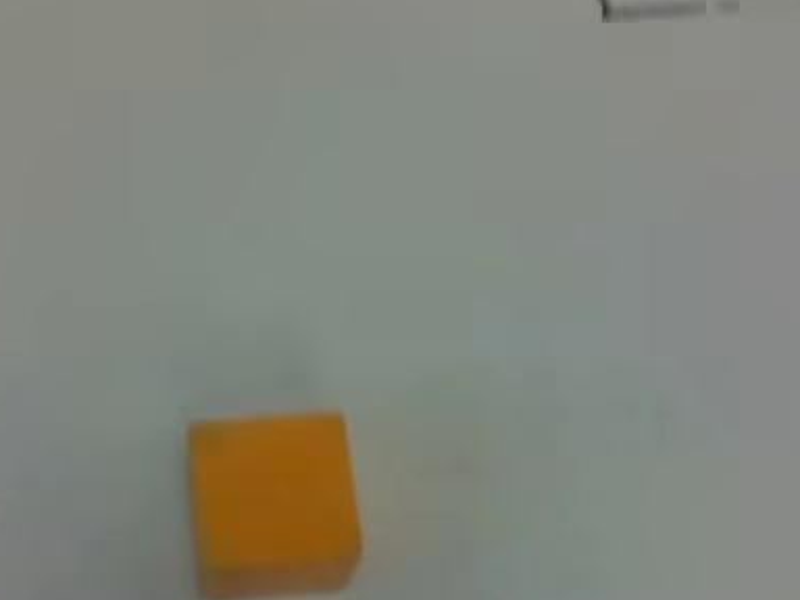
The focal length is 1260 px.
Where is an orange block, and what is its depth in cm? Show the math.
Location: (271, 478)
Edges: (268, 416), (282, 593)
Apparent size = √((282 - 268)² + (593 - 416)²) = 178 px
Physical size ≈ 4.6 cm
Distance = focal length × physical size / apparent size = 1260 × 4.6 / 178 = 32.6 cm
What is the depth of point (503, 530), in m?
0.352
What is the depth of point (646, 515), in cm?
35.8
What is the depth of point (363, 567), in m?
0.343
